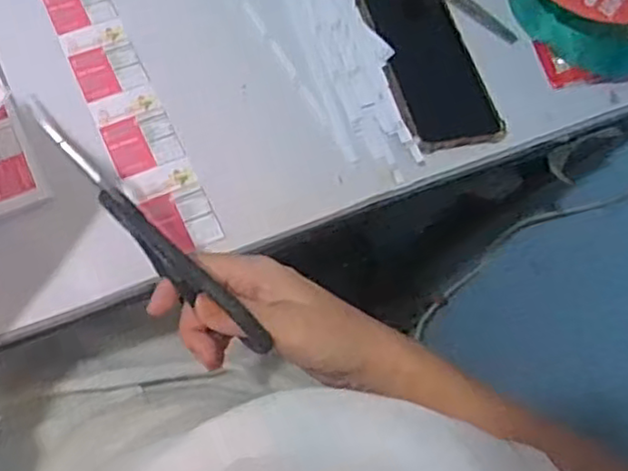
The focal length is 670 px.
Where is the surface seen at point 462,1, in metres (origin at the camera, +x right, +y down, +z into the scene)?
(0.130, -0.220, 0.648)

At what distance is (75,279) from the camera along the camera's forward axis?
48.9 centimetres

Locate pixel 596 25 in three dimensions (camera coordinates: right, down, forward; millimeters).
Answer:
(230, -184, 631)

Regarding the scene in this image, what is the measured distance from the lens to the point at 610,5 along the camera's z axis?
0.64 meters

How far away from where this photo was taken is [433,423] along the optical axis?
13.33 inches

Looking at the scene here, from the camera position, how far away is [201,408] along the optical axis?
0.46m

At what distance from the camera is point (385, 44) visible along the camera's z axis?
1.965 feet

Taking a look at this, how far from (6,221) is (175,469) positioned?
23.6 cm

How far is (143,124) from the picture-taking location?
529 mm

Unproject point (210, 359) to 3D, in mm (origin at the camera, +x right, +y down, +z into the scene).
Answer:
(-68, 76, 424)

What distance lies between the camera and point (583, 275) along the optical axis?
917mm

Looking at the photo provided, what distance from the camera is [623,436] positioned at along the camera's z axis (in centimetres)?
99.6

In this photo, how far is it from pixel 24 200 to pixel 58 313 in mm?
90

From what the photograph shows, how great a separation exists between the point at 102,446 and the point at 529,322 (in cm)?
68.8

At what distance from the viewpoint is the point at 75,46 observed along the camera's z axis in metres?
0.53
